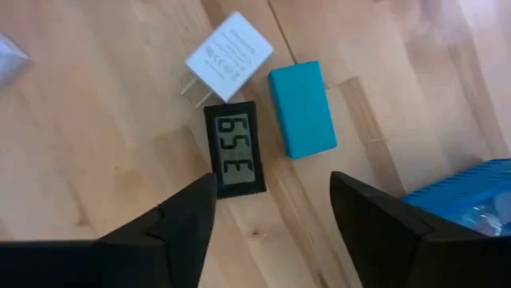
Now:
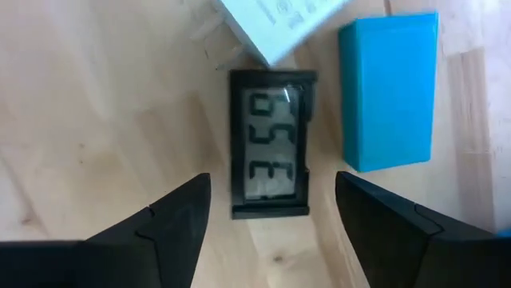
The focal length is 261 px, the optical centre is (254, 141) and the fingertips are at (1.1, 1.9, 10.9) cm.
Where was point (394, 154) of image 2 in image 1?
[312, 144]
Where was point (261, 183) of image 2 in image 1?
[232, 174]
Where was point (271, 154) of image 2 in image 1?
[236, 155]
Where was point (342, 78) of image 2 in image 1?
[274, 104]
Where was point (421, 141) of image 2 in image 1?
[328, 135]
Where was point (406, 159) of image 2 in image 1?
[321, 147]
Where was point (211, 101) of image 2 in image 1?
[196, 128]
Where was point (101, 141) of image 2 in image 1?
[129, 162]
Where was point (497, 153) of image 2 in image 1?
[389, 139]
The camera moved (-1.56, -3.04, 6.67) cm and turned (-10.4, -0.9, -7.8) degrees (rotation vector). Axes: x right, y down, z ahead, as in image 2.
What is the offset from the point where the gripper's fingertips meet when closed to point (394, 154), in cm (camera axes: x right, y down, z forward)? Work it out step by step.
Same point in image 1: (312, 144)
Lens distortion: small
Without the rotation = (312, 144) rotated by (10.4, 0.9, 7.8) degrees = (319, 105)
Parallax in x = 319 - 394 = -75 px
Pixels from centre = 319 - 254 = 65 px
Depth = (focal length · move right - pixels from centre · move ahead) / parallax = (261 · (-1.56) - 65 · 6.67) / (-75) = (-407.16 - 433.55) / (-75) = -840.71 / (-75) = 11.2 cm
Right of the camera = (x - centre x) · depth / focal length = (394 - 254) · 11.2 / 261 = 6.0 cm
Down from the camera = (y - centre y) · depth / focal length = (154 - 141) · 11.2 / 261 = 0.6 cm
Offset = (right, down, depth) - fingertips = (6.0, 0.6, 11.2) - (1.1, 1.9, 10.9) = (4.9, -1.3, 0.3) cm
Between the fingers? no
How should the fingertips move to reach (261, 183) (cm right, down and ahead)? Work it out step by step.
Same point in image 1: (232, 174)
Lens distortion: small
Without the rotation = (232, 174) rotated by (10.4, 0.9, 7.8) degrees = (235, 124)
Parallax in y = 124 - 183 = -59 px
Pixels from centre = 124 - 141 = -17 px
Depth = (focal length · move down - pixels from centre · move ahead) / parallax = (261 · (-3.04) - (-17) · 6.67) / (-59) = (-793.44 - (-113.39)) / (-59) = -680.05 / (-59) = 11.5 cm
Right of the camera = (x - centre x) · depth / focal length = (261 - 254) · 11.5 / 261 = 0.3 cm
Down from the camera = (y - centre y) · depth / focal length = (183 - 141) · 11.5 / 261 = 1.9 cm
Offset = (right, down, depth) - fingertips = (0.3, 1.9, 11.5) - (1.1, 1.9, 10.9) = (-0.8, 0.0, 0.6) cm
Between the fingers? maybe
